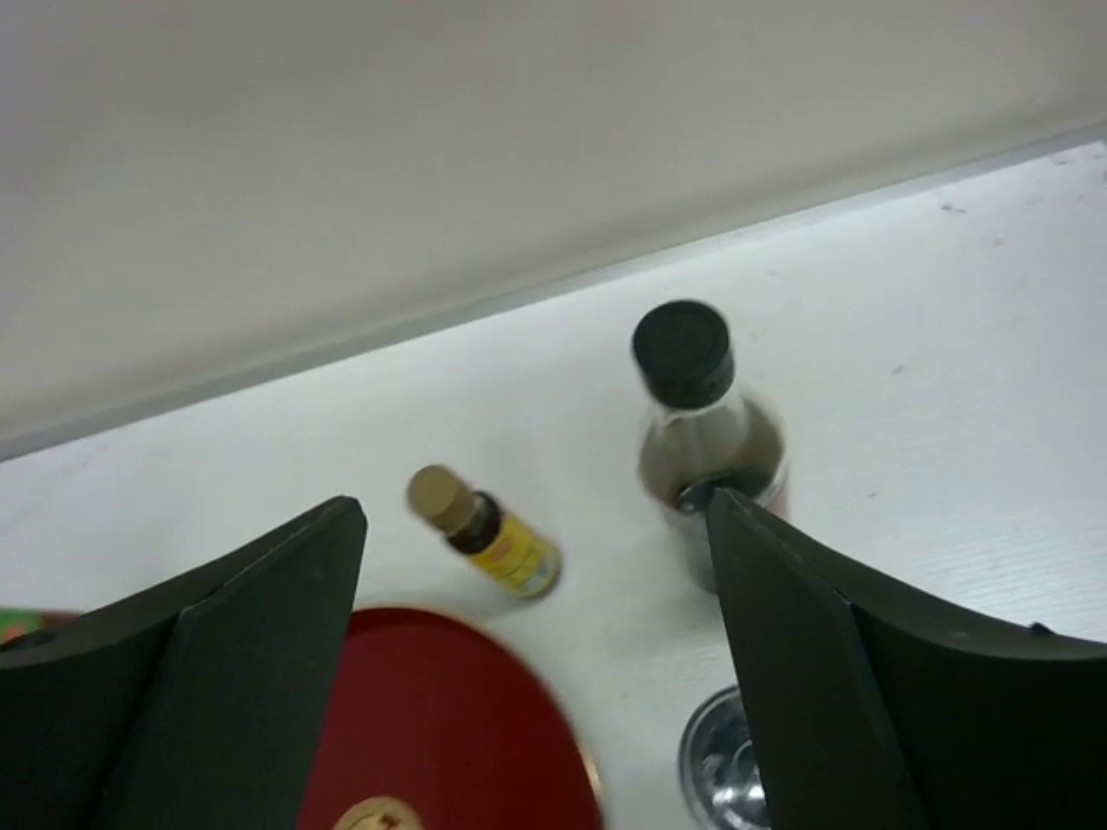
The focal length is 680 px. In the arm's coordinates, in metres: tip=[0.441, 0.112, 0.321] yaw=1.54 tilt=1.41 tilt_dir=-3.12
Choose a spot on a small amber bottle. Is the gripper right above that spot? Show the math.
Small amber bottle: at (481, 531)
Going straight down, the gripper lands at: (709, 698)
Offset right in the picture ≈ -0.093 m
Offset up in the picture ≈ 0.070 m
Picture right, in the arm's axes = (cos(yaw), sin(yaw)) = (cos(1.54), sin(1.54)) = (0.031, 1.000)
Picture up, in the arm's axes = (-sin(yaw), cos(yaw)) = (-1.000, 0.031)
Move = offset right · picture right + offset up · picture up = -0.093 · (0.031, 1.000) + 0.070 · (-1.000, 0.031) = (-0.073, -0.091) m
Target = tip + move = (0.441, 0.112) + (-0.073, -0.091) = (0.368, 0.021) m
Length of the move = √((-0.073)² + (-0.091)²) = 0.117 m
Lined up (within 0.02 m)? 0.117 ≥ 0.02, so no
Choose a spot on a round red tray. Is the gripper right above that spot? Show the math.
Round red tray: at (447, 735)
Going straight down, the gripper lands at: (709, 698)
Offset right in the picture ≈ -0.164 m
Offset up in the picture ≈ -0.015 m
Picture right, in the arm's axes = (cos(yaw), sin(yaw)) = (cos(1.54), sin(1.54)) = (0.031, 1.000)
Picture up, in the arm's axes = (-sin(yaw), cos(yaw)) = (-1.000, 0.031)
Move = offset right · picture right + offset up · picture up = -0.164 · (0.031, 1.000) + (-0.015) · (-1.000, 0.031) = (0.010, -0.164) m
Target = tip + move = (0.441, 0.112) + (0.010, -0.164) = (0.451, -0.052) m
Length of the move = √(0.010² + (-0.164)²) = 0.164 m
Lined up (within 0.02 m)? 0.164 ≥ 0.02, so no
